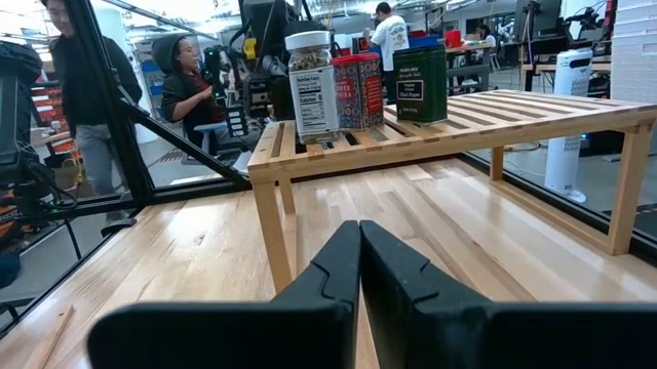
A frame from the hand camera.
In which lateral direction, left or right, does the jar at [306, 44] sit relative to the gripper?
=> Left
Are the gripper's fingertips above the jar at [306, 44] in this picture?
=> No
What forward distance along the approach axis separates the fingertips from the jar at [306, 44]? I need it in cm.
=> ~26.7 centimetres
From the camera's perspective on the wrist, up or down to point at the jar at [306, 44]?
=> Up
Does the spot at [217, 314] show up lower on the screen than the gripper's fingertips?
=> Yes
